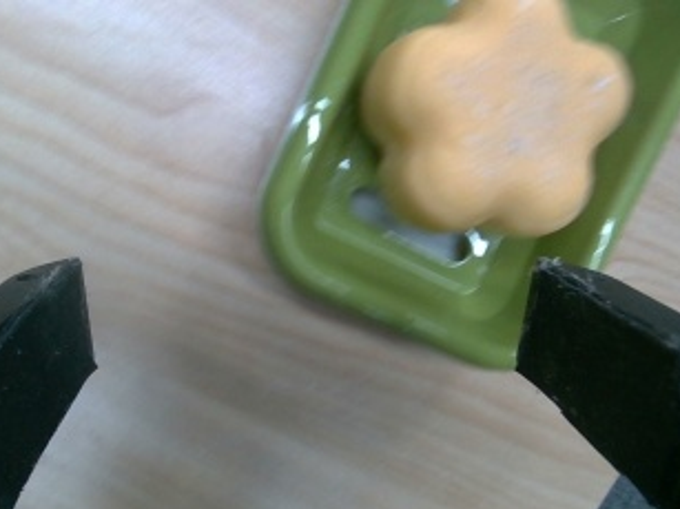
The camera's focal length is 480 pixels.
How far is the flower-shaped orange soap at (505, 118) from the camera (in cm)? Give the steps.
Actual span ≈ 6.6 cm
Endpoints: (364, 118), (621, 118)
Apparent span = 621 - 364 = 257 px
Distance from the camera = focal length × actual span / apparent span = 480 × 6.6 / 257 = 12.3 cm
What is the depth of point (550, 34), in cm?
11.7
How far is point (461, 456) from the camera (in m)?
0.173
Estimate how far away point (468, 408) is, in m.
0.171
